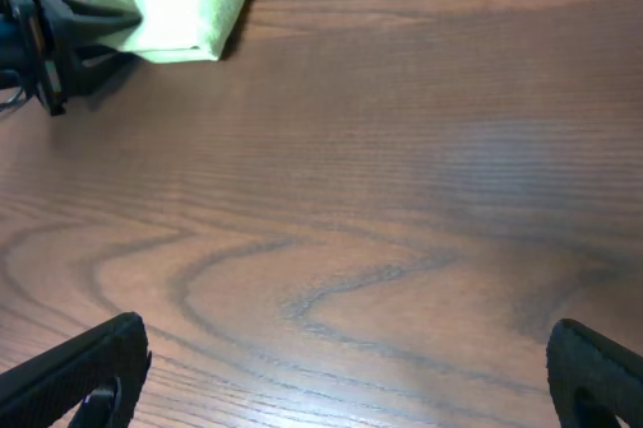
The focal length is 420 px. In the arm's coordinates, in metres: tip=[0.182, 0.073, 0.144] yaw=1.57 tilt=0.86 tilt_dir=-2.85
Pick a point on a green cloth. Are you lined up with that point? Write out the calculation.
Green cloth: pixel (186, 0)
Going straight down, the gripper lands at: (433, 359)
Error right in the picture ≈ -0.181 m
Error up in the picture ≈ 0.284 m
Picture right, in the arm's axes = (cos(yaw), sin(yaw)) = (cos(1.57), sin(1.57)) = (0.001, 1.000)
Picture up, in the arm's axes = (-sin(yaw), cos(yaw)) = (-1.000, 0.001)
Move = error right × picture right + error up × picture up = -0.181 × (0.001, 1.000) + 0.284 × (-1.000, 0.001) = (-0.284, -0.181) m
New position = tip + move = (0.182, 0.073) + (-0.284, -0.181) = (-0.102, -0.108) m
Distance to move = √((-0.284)² + (-0.181)²) = 0.337 m
Lined up (within 0.02 m)? 0.337 ≥ 0.02, so no
